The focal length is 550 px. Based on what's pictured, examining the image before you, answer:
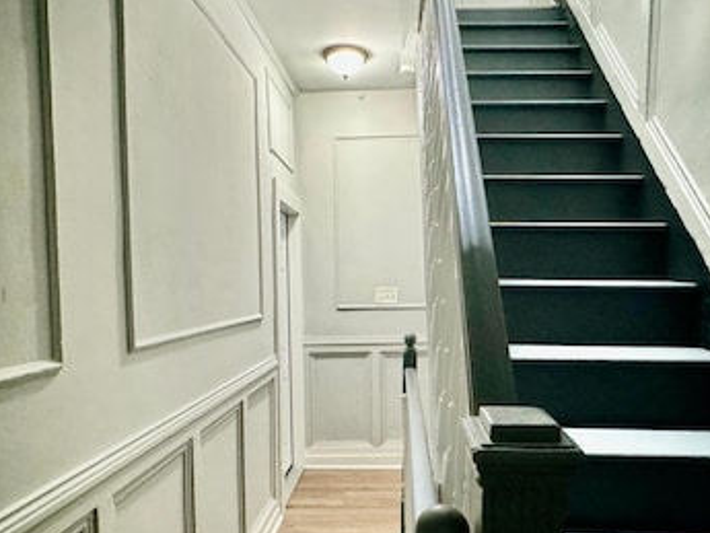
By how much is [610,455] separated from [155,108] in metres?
1.64

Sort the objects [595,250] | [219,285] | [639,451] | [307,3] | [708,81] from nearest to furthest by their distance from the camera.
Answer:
[639,451] < [708,81] < [595,250] < [219,285] < [307,3]

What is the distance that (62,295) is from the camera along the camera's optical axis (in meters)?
1.26

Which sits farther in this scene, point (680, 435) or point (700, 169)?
point (700, 169)

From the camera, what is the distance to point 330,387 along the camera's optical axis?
4.34 m

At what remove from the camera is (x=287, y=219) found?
4.19 meters

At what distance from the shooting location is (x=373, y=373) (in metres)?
4.26

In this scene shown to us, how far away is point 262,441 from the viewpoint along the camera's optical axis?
3117 mm

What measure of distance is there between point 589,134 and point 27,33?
200 cm

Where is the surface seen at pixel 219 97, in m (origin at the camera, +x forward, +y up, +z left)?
(2.50, 0.72, 0.58)

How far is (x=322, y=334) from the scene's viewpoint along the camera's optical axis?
14.3 ft

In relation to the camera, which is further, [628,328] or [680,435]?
[628,328]

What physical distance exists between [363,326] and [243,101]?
203 centimetres

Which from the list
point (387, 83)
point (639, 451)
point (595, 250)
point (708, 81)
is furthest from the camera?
point (387, 83)

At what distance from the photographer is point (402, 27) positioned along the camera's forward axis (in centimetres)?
328

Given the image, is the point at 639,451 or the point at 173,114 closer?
the point at 639,451

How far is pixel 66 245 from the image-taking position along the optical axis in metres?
1.30

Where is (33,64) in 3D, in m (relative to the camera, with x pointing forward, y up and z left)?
(1.24, 0.42, 0.67)

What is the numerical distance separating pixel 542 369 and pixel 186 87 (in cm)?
160

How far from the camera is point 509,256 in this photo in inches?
74.3

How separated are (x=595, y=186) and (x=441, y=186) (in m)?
0.84

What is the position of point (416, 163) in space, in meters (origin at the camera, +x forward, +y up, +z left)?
(4.39, 0.79, -0.50)

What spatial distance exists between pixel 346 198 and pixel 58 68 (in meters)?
3.13
